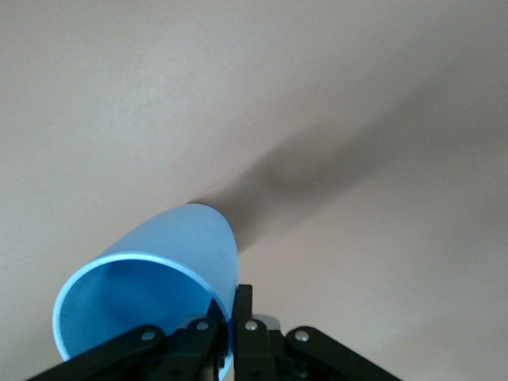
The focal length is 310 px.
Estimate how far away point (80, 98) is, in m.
0.34
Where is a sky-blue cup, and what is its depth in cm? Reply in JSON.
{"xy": [159, 277], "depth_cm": 20.8}
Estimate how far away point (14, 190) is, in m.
0.37
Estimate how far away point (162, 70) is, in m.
0.33
